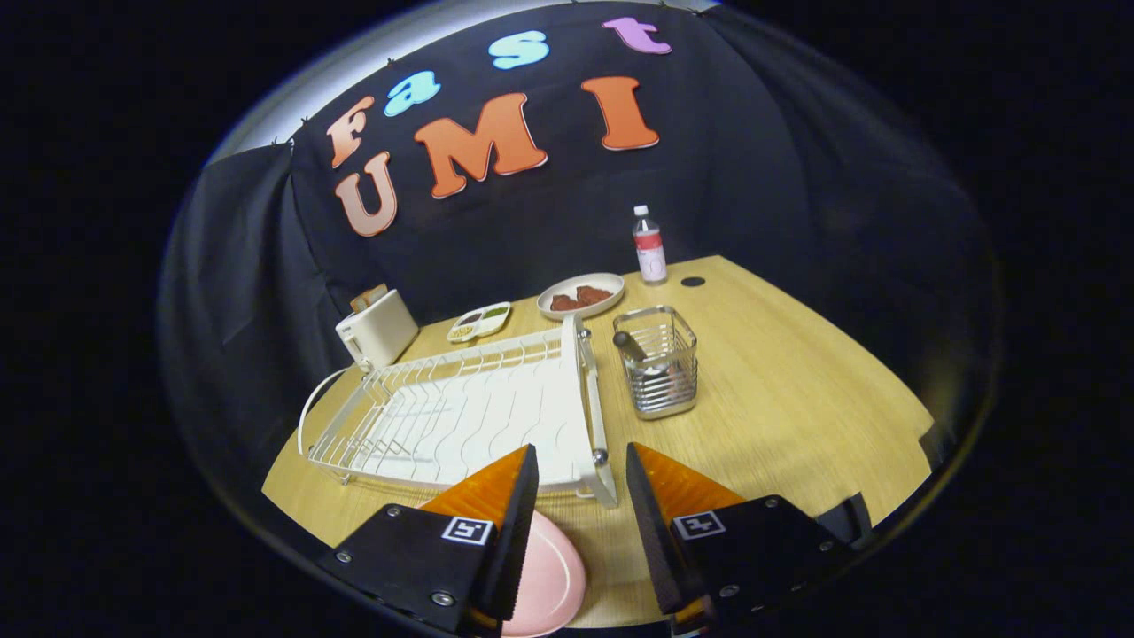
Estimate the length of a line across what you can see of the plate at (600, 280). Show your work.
Physical span ≈ 19.1 cm
Edge pixels: (539, 307), (623, 286)
Apparent span = √((623 − 539)² + (307 − 286)²) = 87 px
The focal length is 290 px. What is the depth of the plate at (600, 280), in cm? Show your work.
Depth = focal length × physical span ÷ apparent span = 290 × 19.1 ÷ 87 = 63.7 cm
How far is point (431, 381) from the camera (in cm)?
44.2
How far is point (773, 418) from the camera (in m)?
0.232
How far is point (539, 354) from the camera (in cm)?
45.0
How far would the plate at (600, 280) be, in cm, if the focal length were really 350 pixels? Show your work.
Depth = focal length × physical span ÷ apparent span = 350 × 19.1 ÷ 87 = 76.8 cm
